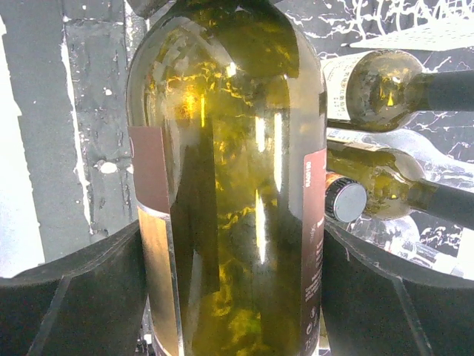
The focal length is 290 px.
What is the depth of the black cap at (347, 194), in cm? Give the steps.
Physical span ≈ 2.6 cm
Endpoints: (335, 219), (354, 181)
Span in pixels = √((354 - 335)² + (219 - 181)²) = 42 px
Distance = focal length × physical span / span in pixels = 290 × 2.6 / 42 = 18.0 cm
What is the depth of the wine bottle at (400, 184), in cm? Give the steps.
Physical span ≈ 6.3 cm
Endpoints: (395, 218), (405, 153)
Span in pixels = √((405 - 395)² + (218 - 153)²) = 66 px
Distance = focal length × physical span / span in pixels = 290 × 6.3 / 66 = 27.7 cm
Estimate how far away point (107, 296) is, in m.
0.084
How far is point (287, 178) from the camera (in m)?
0.089
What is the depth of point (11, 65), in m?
0.301
